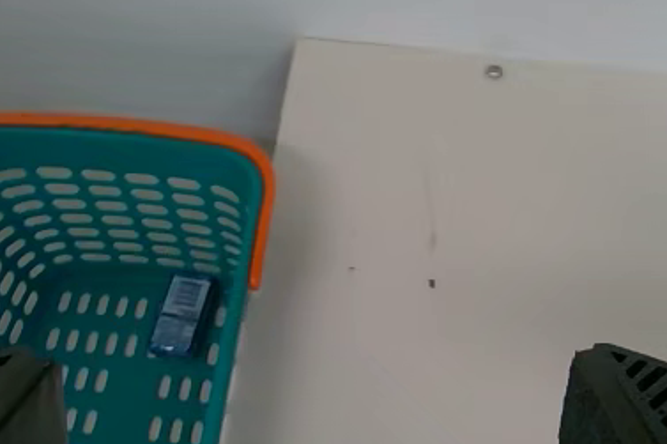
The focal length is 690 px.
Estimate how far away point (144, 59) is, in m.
0.628
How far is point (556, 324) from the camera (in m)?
0.480
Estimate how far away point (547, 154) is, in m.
0.543
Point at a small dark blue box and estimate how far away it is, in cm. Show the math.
Location: (183, 319)
Edge pixels: (173, 356), (200, 275)
Apparent span = √((200 - 173)² + (356 - 275)²) = 85 px
Physical span ≈ 7.8 cm
Depth = focal length × physical span / apparent span = 690 × 7.8 / 85 = 63.3 cm
